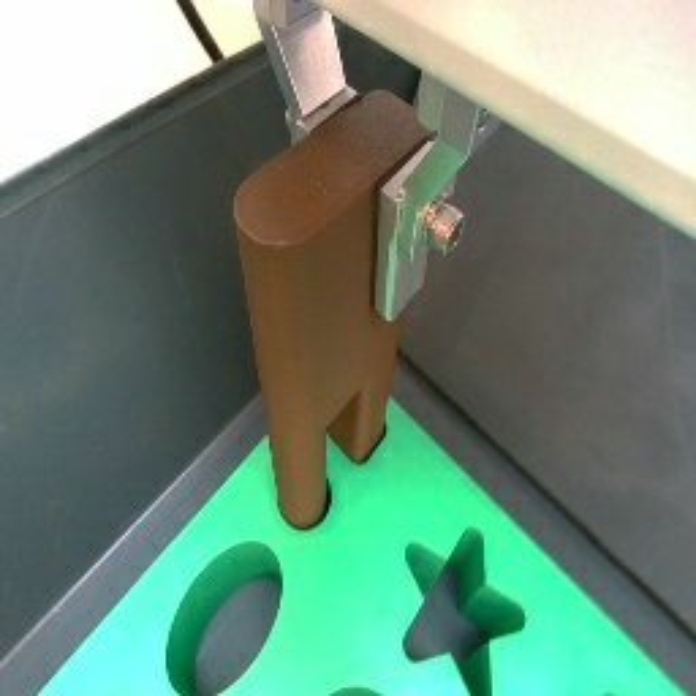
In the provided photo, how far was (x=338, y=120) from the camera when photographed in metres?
0.13

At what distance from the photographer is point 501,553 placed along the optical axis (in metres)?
0.20

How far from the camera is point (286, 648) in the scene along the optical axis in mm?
182

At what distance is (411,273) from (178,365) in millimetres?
165

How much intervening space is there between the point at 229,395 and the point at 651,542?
261 mm

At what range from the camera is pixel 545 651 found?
18.5cm

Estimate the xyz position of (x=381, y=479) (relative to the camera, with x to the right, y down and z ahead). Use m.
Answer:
(0.022, 0.051, 0.219)

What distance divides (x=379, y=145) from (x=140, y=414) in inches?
7.32

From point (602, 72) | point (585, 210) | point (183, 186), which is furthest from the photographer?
point (585, 210)

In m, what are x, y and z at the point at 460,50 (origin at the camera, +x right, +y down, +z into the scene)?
(0.021, -0.039, 0.074)

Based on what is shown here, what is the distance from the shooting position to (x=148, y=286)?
220 mm

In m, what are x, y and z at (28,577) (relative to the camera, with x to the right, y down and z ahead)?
(-0.164, 0.091, 0.221)

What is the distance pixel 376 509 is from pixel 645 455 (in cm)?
15.9

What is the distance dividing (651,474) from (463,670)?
0.446ft

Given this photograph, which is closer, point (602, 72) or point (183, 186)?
point (602, 72)

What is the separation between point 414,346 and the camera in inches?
12.14

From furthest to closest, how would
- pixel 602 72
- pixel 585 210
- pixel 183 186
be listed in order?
pixel 585 210
pixel 183 186
pixel 602 72

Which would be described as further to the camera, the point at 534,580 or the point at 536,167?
the point at 536,167

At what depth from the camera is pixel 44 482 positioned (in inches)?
8.30

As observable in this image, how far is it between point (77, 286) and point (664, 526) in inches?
12.64

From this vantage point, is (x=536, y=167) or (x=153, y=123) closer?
(x=153, y=123)

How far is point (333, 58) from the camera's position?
0.419 ft

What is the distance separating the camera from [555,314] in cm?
26.0
